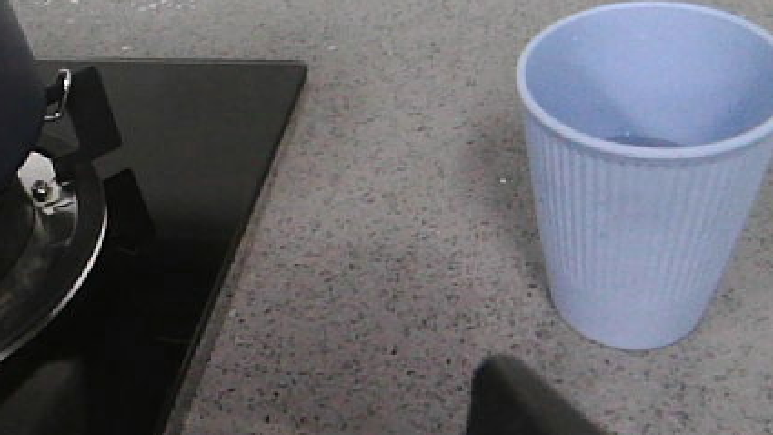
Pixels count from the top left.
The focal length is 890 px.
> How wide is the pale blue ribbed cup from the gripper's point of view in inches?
3.0 in
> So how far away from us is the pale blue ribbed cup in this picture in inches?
12.9 in
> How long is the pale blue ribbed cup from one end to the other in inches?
4.7 in
